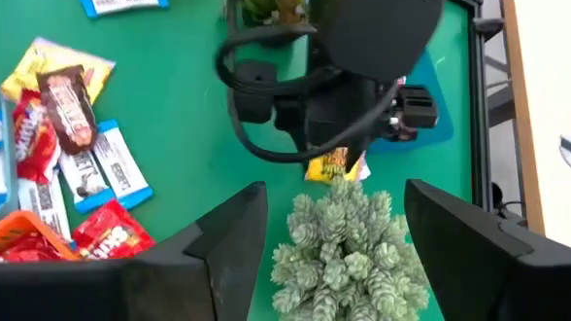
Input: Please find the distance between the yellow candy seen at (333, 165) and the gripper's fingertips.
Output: 280 millimetres
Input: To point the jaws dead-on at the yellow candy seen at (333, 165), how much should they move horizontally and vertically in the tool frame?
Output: right: 26 millimetres / down: 103 millimetres
